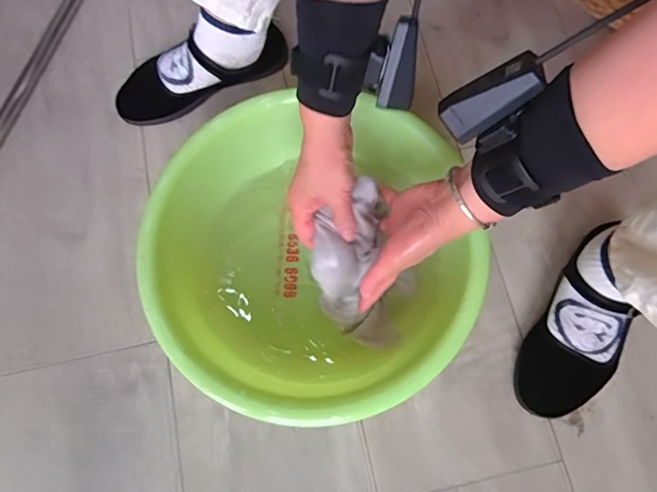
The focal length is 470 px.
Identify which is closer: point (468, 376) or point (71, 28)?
point (468, 376)

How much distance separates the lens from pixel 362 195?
0.46m

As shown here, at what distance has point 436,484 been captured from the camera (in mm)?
493

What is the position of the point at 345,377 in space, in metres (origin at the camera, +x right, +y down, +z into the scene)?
(0.017, 0.130, 0.463)

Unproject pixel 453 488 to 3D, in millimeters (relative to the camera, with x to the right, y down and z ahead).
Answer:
(131, 254, 491)

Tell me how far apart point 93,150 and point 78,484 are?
400 millimetres

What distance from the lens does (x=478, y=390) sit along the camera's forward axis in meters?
0.52

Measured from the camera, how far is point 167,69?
573 mm

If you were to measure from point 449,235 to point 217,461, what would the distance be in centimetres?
34.5

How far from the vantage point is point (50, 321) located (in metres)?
0.55

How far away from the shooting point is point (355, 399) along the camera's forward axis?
42.1cm

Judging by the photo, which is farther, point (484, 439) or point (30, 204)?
point (30, 204)

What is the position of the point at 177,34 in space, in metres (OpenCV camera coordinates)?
(-0.213, -0.299, 0.662)

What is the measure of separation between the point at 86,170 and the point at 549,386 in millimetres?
621

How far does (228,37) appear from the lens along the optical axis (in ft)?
1.77

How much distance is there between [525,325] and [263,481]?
33.7 centimetres

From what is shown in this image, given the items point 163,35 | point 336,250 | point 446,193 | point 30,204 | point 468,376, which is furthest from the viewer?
point 163,35

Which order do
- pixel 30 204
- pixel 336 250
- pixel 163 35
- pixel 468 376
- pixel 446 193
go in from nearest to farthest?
pixel 446 193
pixel 336 250
pixel 468 376
pixel 30 204
pixel 163 35

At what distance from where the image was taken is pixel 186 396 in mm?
530

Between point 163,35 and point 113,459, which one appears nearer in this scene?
point 113,459

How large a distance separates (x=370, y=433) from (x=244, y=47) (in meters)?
0.47

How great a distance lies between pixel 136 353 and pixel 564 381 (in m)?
0.48

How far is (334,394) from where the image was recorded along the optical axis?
43.4 centimetres
